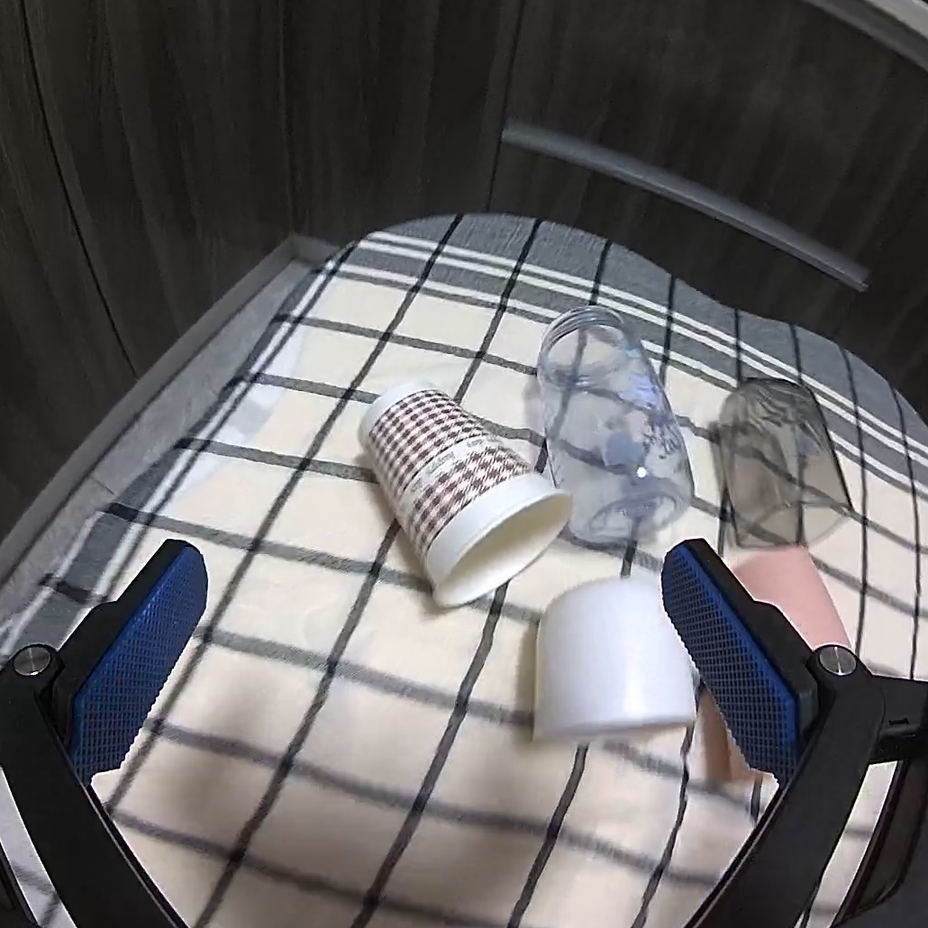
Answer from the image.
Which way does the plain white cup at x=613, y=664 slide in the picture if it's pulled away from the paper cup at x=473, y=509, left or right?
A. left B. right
B

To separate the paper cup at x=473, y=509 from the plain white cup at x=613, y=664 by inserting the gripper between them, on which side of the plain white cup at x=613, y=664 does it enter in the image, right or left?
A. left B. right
A

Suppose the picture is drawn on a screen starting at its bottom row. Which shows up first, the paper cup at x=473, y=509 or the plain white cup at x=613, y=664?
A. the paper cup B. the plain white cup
B

